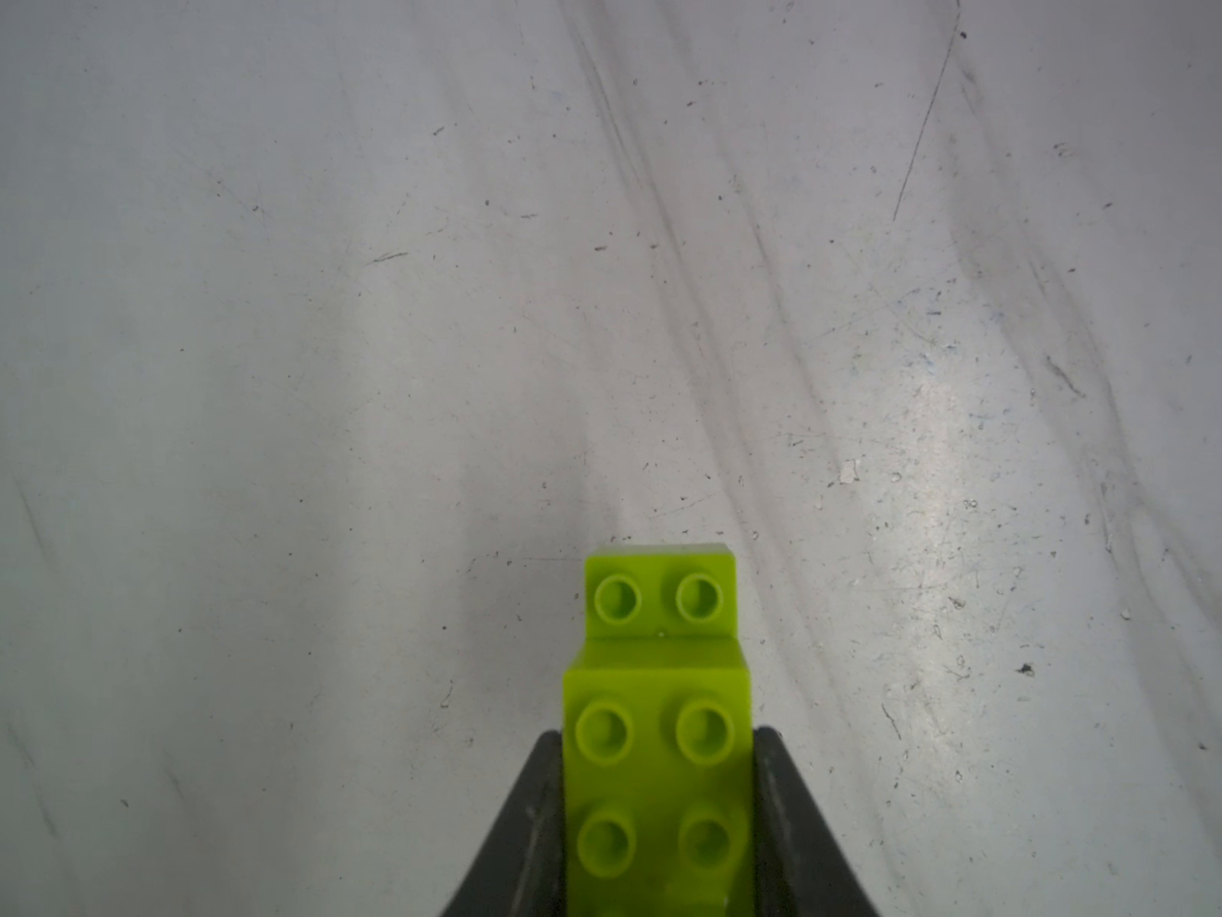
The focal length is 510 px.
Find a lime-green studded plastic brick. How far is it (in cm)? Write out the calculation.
Pixel: (657, 689)
Edges: (563, 731), (750, 730)
Apparent size = sqrt((750 - 563)**2 + (731 - 730)**2) = 187 px
Real size ~ 3.0 cm
Depth = focal length * real size / apparent size = 510 * 3.0 / 187 = 8.2 cm
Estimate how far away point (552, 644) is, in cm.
18.4
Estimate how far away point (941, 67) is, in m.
0.19
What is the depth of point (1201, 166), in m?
0.19
